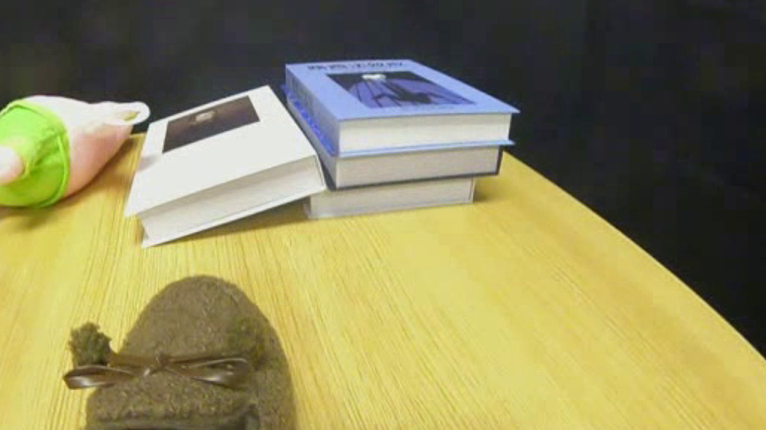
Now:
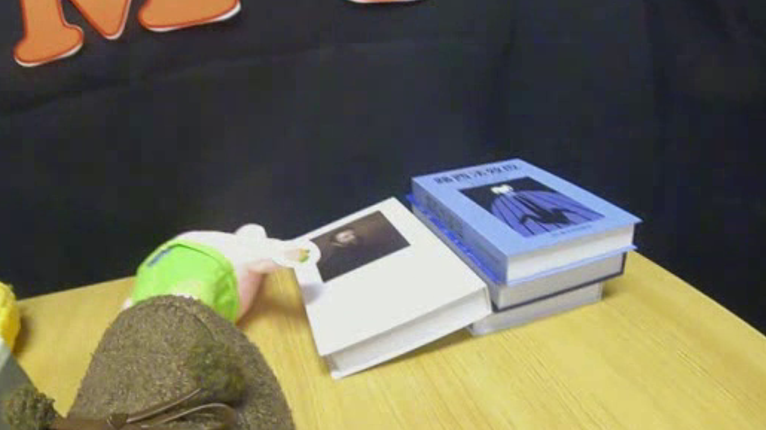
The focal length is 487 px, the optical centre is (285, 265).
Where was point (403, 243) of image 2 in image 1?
[254, 119]
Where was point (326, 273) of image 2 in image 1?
[169, 145]
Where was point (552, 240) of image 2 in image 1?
[400, 112]
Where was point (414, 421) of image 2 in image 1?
hidden
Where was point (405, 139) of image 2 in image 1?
[302, 41]
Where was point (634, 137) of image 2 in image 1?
[558, 69]
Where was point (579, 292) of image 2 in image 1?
[442, 186]
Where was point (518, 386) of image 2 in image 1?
[341, 272]
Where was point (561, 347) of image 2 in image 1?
[408, 241]
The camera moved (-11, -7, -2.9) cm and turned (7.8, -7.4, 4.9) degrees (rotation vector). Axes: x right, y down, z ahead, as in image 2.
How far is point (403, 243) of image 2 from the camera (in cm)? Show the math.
Match in image 1: (254, 119)
Lens distortion: too large to triangulate
Depth: about 52.0 cm
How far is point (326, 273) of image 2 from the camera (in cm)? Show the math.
Match in image 1: (169, 145)
Lens distortion: too large to triangulate
Depth: about 53.1 cm
